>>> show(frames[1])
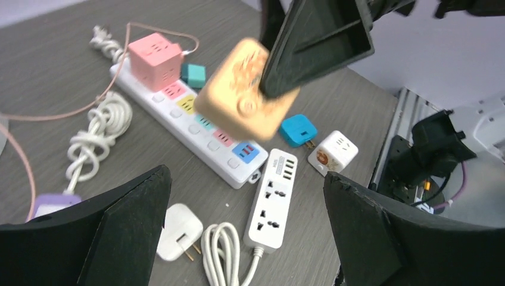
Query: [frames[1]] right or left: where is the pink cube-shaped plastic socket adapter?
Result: left
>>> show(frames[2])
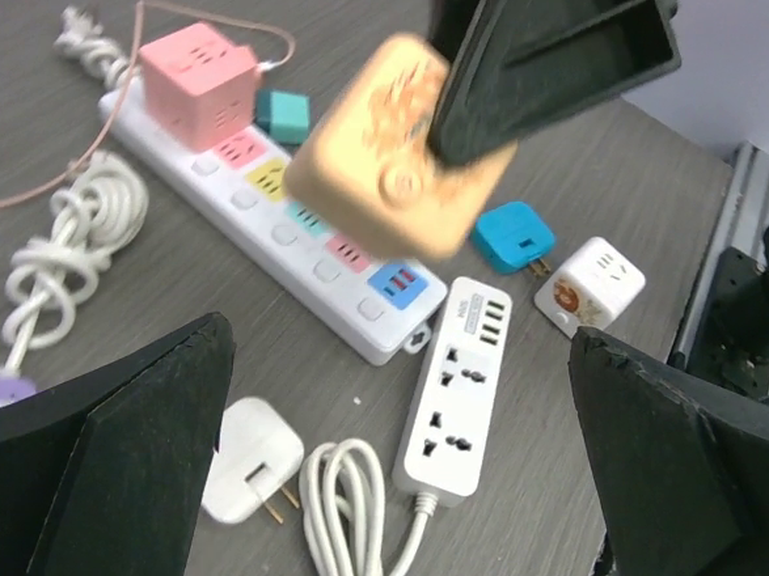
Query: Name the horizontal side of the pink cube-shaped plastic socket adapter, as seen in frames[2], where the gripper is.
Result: right
